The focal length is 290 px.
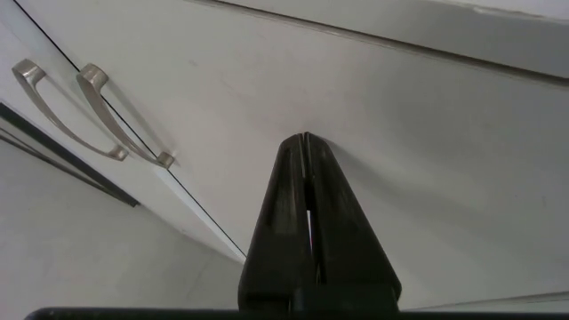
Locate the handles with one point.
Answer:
(98, 111)

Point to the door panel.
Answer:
(427, 160)

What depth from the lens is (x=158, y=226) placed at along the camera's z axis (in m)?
0.913

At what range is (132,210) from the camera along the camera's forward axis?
948mm
